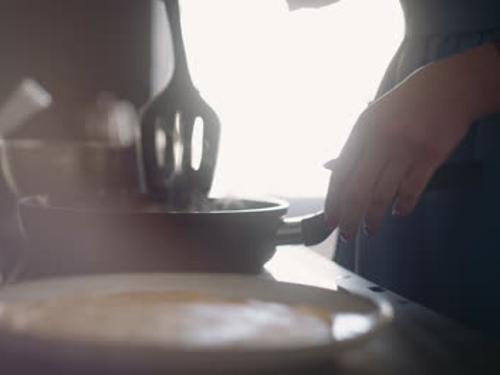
Q1. Give the true size of the frying pan seen at 176,230 along its longest axis. Use m. Just the number.
A1. 0.410

Q2. How far away does the frying pan seen at 176,230 sit from the point where this was shot, in m? Just the number.
A2. 0.794

